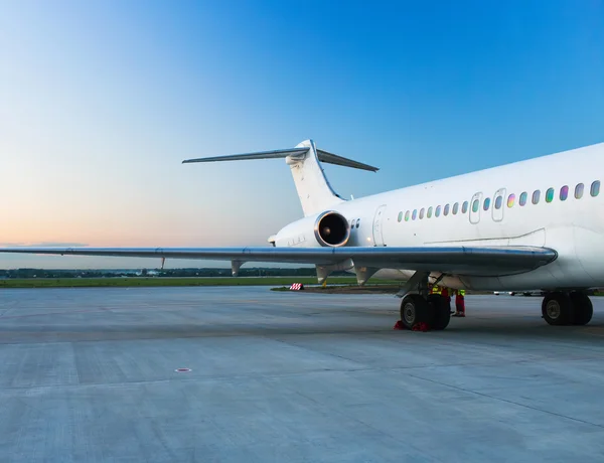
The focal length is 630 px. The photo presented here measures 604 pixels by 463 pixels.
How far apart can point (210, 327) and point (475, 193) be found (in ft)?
21.1

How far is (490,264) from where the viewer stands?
11594 mm

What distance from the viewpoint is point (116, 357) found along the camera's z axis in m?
9.22

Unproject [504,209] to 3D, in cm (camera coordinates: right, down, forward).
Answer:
(391, -42, 1223)

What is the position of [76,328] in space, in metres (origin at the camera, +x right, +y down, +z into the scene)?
(-4.99, 2.15, 14.00)

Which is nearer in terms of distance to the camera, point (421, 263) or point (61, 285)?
point (421, 263)

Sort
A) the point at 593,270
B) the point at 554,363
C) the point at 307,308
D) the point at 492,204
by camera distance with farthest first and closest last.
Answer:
the point at 307,308
the point at 492,204
the point at 593,270
the point at 554,363

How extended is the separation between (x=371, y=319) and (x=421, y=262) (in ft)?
15.6

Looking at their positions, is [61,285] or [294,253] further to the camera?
[61,285]

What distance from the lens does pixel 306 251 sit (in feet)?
39.7

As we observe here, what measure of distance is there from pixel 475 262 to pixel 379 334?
2.35 m

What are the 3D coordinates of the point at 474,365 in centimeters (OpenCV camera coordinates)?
(224, 174, 822)

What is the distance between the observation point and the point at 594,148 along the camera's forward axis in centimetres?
1118

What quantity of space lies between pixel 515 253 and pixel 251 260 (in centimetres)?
495

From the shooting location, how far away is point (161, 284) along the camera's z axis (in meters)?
60.8

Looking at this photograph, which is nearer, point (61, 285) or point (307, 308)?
point (307, 308)

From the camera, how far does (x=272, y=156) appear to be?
2070 centimetres

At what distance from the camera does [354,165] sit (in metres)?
22.9

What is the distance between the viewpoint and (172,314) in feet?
60.5

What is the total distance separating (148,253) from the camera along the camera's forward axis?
1229 cm

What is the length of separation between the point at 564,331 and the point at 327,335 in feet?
16.1

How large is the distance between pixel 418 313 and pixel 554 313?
378cm

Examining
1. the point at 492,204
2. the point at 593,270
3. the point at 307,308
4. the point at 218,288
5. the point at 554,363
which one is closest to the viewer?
the point at 554,363
